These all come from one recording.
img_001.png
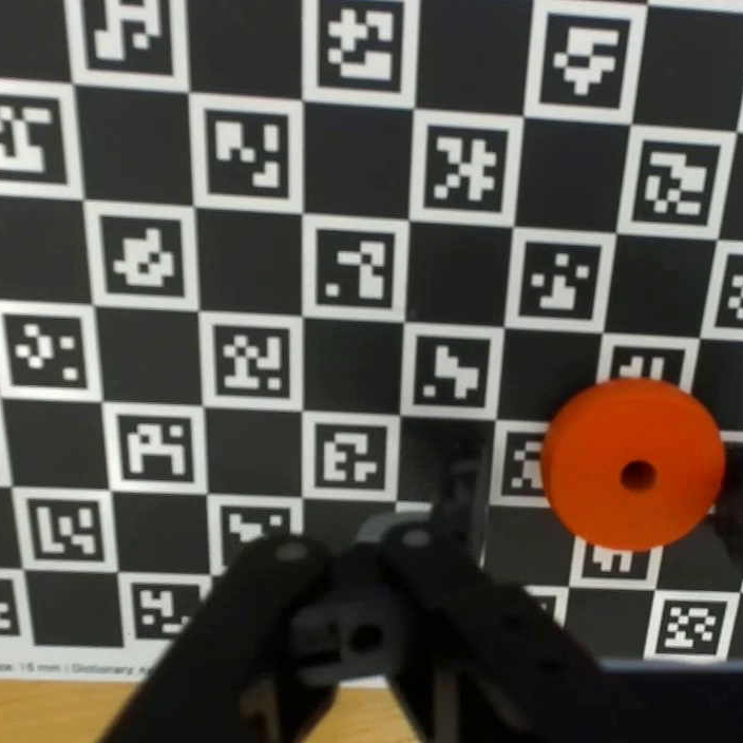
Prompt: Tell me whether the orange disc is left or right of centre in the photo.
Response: right

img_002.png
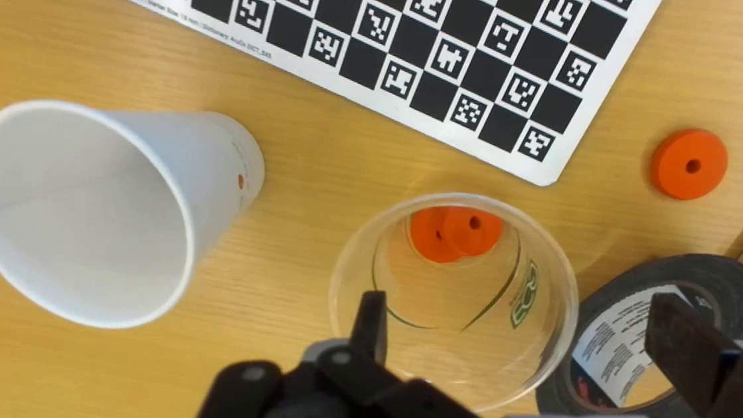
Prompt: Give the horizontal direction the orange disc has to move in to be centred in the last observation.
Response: left

